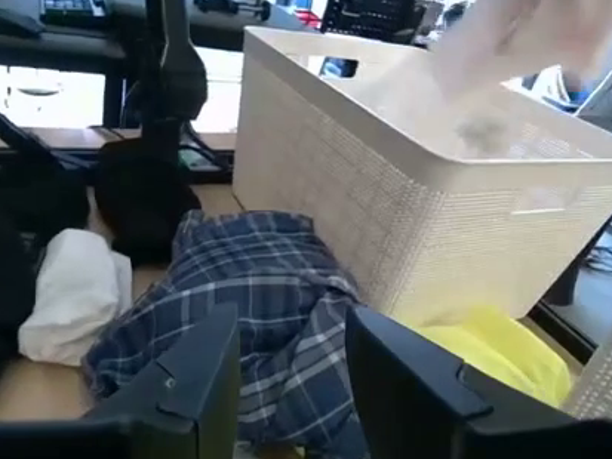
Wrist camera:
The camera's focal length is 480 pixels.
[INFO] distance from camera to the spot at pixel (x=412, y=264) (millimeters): 395
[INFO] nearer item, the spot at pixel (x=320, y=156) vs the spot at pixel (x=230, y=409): spot at pixel (x=230, y=409)
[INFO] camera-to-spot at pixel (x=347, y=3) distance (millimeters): 2459
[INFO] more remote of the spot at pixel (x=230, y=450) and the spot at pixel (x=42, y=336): spot at pixel (x=42, y=336)
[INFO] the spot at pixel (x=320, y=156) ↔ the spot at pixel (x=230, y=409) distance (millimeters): 400
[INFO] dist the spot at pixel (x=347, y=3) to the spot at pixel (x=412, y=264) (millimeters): 2371
